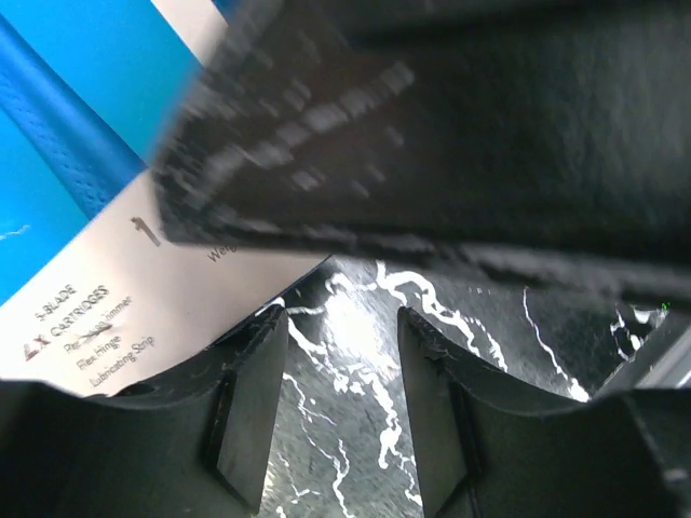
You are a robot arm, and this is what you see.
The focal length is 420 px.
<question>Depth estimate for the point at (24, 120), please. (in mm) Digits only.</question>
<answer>155</answer>
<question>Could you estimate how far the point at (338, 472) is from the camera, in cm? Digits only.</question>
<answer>20.7</answer>
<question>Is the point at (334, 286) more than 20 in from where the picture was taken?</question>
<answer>No.</answer>
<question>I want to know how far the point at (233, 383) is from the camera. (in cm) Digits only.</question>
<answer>8.1</answer>
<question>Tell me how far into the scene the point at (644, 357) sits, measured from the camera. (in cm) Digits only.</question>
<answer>25.8</answer>
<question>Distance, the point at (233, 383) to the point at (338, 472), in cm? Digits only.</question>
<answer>15.1</answer>
